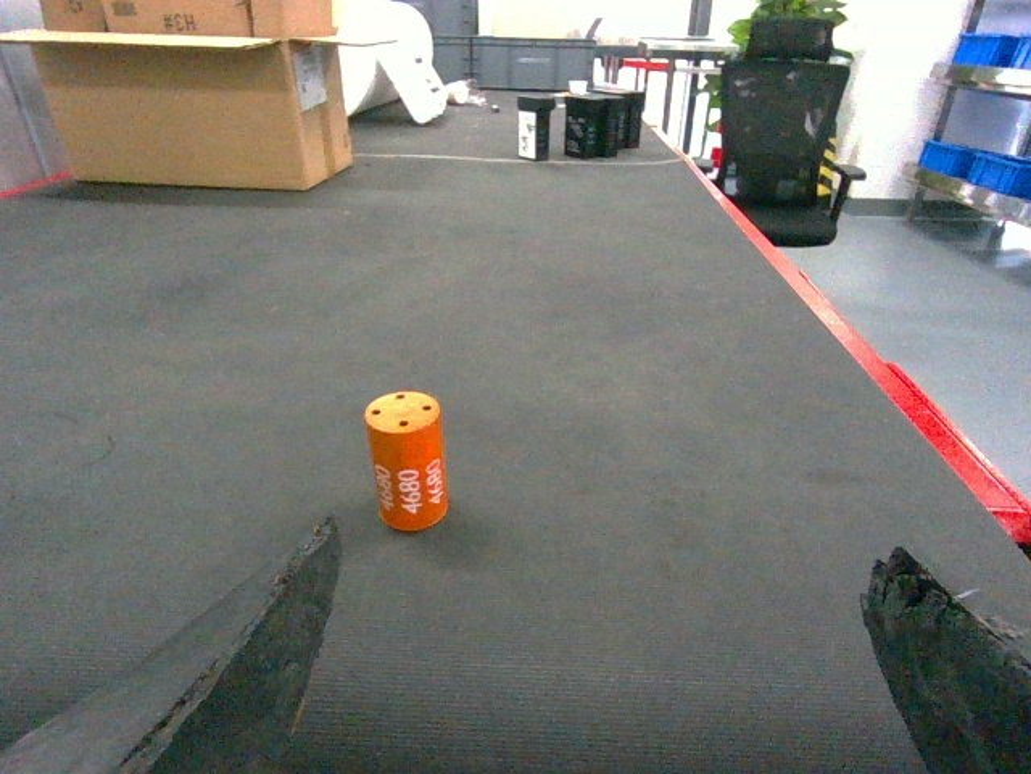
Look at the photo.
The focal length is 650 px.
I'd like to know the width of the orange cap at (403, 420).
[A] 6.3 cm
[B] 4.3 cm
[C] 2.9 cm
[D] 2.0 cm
[B]
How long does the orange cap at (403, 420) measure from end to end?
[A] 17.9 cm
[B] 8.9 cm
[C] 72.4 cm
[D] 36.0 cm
[B]
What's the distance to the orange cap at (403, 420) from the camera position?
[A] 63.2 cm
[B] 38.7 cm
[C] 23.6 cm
[B]
